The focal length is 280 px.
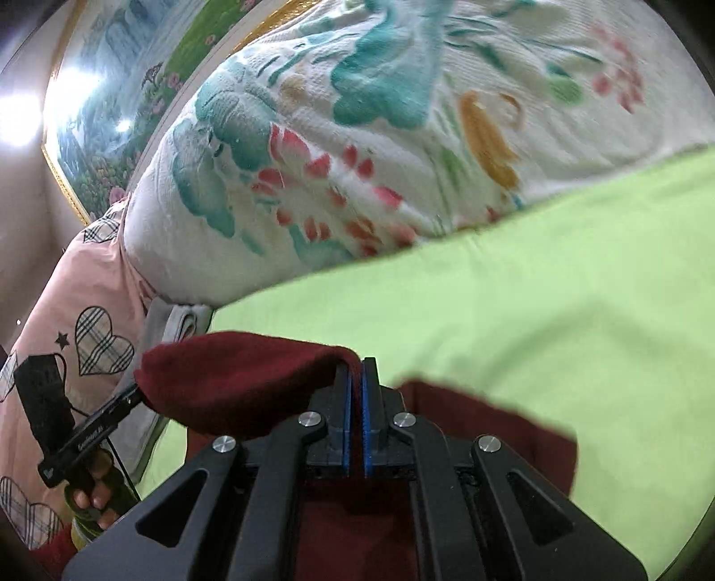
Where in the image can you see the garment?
(241,380)

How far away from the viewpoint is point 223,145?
30.5 centimetres

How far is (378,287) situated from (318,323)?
9.2 cm

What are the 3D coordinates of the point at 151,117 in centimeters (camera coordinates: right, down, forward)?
(-58.6, -51.6, 50.3)

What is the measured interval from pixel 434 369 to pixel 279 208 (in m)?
0.29

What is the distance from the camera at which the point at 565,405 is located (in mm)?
145

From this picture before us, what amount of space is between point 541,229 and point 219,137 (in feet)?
1.37

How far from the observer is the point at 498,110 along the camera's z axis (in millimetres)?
225

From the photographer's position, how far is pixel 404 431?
7.4 centimetres

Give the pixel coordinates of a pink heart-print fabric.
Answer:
(67, 322)

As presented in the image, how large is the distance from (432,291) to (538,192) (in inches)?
7.20

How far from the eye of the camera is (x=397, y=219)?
0.34 m

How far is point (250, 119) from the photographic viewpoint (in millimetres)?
277

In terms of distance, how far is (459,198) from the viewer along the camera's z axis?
299mm

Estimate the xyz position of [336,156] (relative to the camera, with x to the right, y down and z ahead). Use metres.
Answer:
(-0.021, -0.168, 0.301)

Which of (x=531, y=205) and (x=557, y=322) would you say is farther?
(x=531, y=205)

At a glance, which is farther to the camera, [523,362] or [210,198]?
[210,198]

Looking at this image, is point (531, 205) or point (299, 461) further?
point (531, 205)

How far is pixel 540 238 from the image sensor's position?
23.8 centimetres
